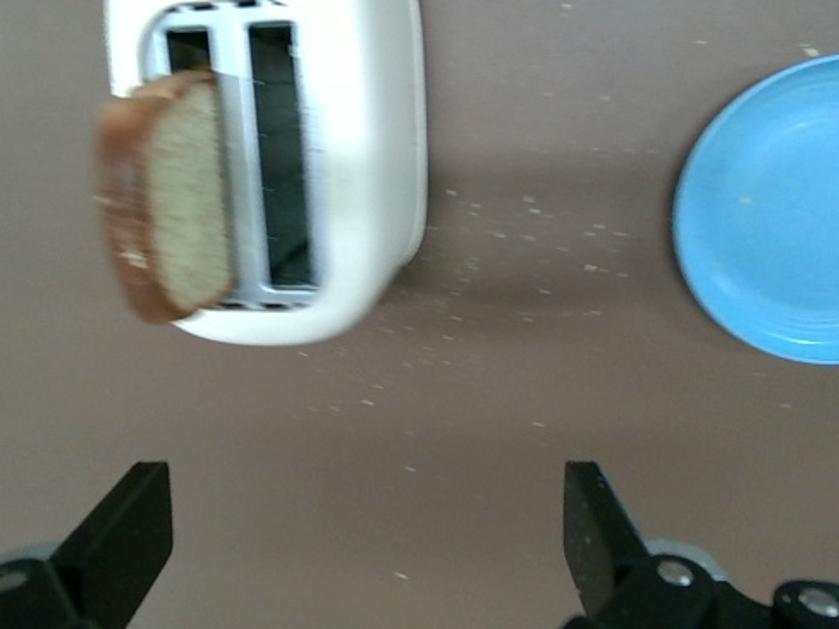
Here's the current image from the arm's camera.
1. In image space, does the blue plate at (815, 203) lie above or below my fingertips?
above
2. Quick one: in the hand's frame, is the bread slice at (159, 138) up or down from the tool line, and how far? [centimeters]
up: 8.7
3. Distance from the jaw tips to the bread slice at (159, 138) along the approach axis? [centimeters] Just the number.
10.7
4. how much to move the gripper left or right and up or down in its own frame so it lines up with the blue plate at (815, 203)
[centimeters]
right: 27.2 / up: 5.2
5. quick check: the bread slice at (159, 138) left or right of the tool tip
left
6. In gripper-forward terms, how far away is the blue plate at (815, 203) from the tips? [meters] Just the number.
0.270
